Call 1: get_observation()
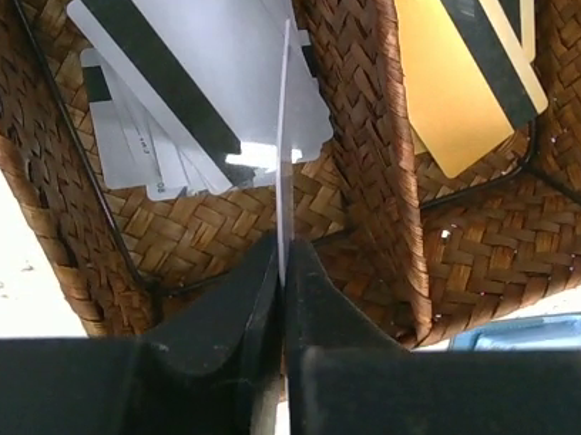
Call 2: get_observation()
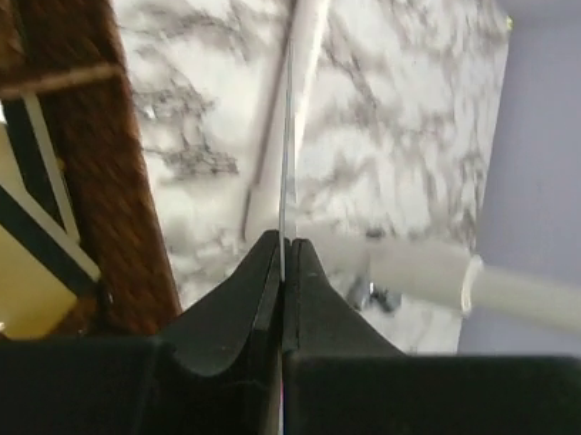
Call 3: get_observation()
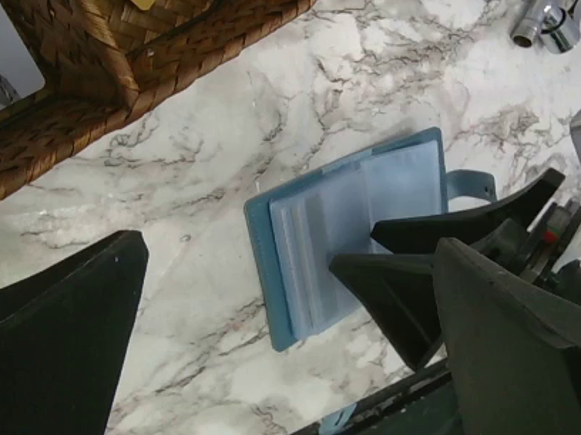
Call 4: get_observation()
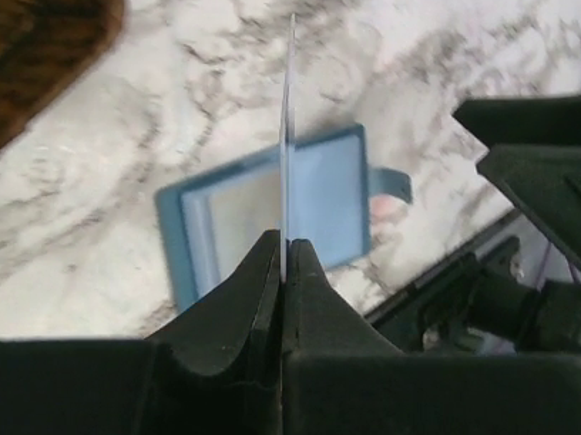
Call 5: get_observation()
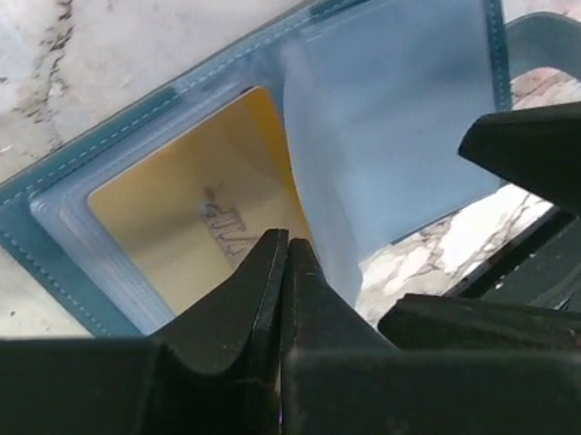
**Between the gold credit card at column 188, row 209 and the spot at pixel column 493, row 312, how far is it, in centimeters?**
around 8.5 cm

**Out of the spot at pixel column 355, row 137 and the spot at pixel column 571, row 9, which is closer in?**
the spot at pixel column 355, row 137

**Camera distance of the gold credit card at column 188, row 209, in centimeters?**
around 15.4 cm

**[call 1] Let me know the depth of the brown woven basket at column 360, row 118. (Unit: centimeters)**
around 18.0 cm

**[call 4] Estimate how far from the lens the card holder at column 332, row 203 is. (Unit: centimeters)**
around 38.5 cm

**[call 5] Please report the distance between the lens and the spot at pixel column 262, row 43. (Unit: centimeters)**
around 15.0 cm

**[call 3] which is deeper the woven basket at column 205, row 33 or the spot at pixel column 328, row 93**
the spot at pixel column 328, row 93

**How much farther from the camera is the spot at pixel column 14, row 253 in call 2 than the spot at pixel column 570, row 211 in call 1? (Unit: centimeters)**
4.9 cm

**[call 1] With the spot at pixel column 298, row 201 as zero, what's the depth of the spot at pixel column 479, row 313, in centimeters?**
around -4.8 cm

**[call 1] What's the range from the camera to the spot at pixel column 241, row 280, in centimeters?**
around 10.9 cm

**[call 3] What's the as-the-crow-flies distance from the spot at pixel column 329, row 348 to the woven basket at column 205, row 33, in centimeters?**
around 24.2 cm

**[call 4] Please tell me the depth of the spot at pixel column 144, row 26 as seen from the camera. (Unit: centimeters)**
around 27.1 cm

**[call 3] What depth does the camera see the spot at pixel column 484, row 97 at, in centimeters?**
around 44.5 cm

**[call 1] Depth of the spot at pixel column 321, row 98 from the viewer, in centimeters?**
around 20.9 cm

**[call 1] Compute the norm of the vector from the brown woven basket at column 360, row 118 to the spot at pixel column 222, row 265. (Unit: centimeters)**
around 9.8 cm

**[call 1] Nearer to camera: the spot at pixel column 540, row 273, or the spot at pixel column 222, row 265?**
the spot at pixel column 540, row 273

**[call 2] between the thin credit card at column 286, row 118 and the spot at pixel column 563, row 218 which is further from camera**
the spot at pixel column 563, row 218

